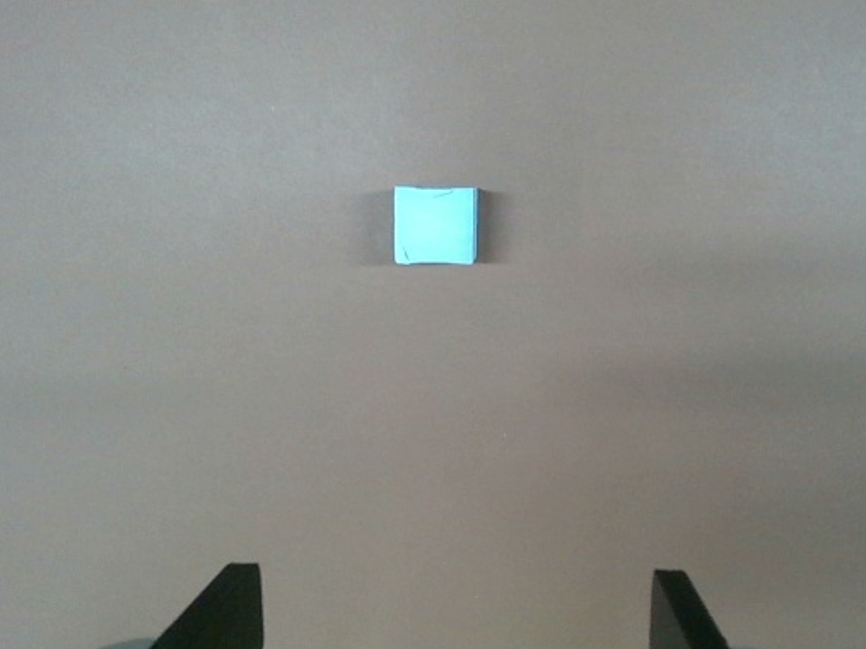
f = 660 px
Prompt: Range to the blue block?
Response: 516 millimetres

Prompt: Planning a pinch grasp: is the blue block narrower than the 100 millimetres finger gap? (yes/no)
Response: yes

